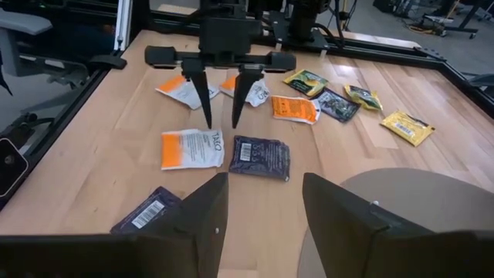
Q: Fingertips to the dark navy square tea sachet near (261, 154), what's the distance? No need to be exact.
A: Approx. 21 centimetres.
